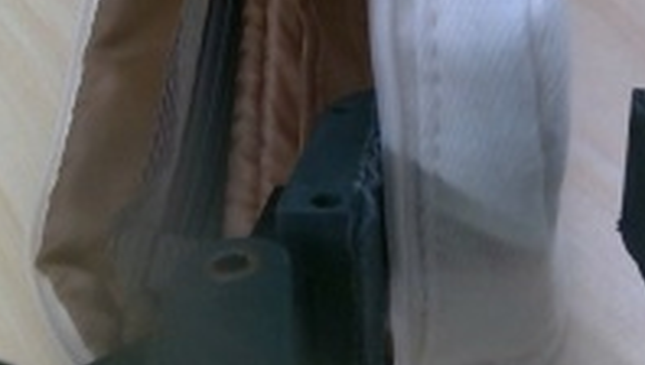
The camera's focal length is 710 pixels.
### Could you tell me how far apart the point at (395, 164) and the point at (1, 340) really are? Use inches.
6.1

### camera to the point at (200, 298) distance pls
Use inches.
2.7

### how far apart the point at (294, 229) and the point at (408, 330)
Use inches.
1.4

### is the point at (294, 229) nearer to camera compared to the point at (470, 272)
yes

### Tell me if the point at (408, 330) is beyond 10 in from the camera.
no

